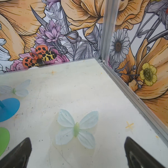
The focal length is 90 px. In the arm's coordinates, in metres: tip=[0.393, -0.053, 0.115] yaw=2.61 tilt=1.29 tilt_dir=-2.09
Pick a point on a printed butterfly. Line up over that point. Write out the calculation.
Printed butterfly: at (76, 129)
Spot straight below the gripper: (79, 166)
Offset right in the picture ≈ -0.006 m
Offset up in the picture ≈ 0.063 m
Picture right, in the arm's axes = (cos(yaw), sin(yaw)) = (cos(2.61), sin(2.61)) = (-0.862, 0.507)
Picture up, in the arm's axes = (-sin(yaw), cos(yaw)) = (-0.507, -0.862)
Move = offset right × picture right + offset up × picture up = -0.006 × (-0.862, 0.507) + 0.063 × (-0.507, -0.862) = (-0.027, -0.057) m
Target = tip + move = (0.393, -0.053) + (-0.027, -0.057) = (0.366, -0.110) m
Distance to move = √((-0.027)² + (-0.057)²) = 0.063 m
Already lined up (within 0.02 m)? 0.063 ≥ 0.02, so no
